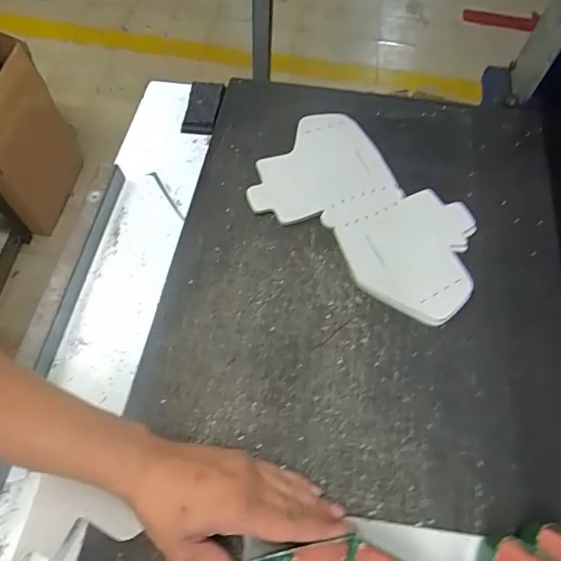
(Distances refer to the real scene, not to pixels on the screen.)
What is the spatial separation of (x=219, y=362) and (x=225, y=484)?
124 millimetres

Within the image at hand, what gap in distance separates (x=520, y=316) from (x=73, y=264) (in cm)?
47.0

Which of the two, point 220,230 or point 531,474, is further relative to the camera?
point 220,230

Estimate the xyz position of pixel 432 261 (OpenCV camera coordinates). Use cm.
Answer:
(15.8, -2.0, 47.7)

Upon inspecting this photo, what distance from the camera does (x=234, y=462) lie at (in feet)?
1.162

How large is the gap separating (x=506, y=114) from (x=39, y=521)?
67.9cm

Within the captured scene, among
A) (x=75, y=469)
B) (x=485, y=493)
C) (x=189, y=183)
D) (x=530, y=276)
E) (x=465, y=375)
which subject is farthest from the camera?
(x=189, y=183)

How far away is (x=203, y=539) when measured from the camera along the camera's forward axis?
0.345 metres

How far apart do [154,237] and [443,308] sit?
32.8cm

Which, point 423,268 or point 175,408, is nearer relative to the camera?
point 175,408

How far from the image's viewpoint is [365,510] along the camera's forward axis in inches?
14.85

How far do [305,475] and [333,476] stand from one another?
2.4 cm

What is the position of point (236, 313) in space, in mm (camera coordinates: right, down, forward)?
(-44, 33, 458)

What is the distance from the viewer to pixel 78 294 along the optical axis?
49.4 cm

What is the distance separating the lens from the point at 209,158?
1.859ft

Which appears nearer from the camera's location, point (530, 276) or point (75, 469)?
point (75, 469)

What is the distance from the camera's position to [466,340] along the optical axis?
0.442m

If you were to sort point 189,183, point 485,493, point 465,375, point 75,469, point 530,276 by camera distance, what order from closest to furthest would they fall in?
1. point 75,469
2. point 485,493
3. point 465,375
4. point 530,276
5. point 189,183

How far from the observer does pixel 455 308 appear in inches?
17.92

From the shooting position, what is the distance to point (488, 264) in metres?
0.482

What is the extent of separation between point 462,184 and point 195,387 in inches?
14.84

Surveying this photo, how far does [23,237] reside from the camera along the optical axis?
5.263 feet

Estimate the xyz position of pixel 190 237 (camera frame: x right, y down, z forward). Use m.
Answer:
(-0.101, -0.048, 0.509)
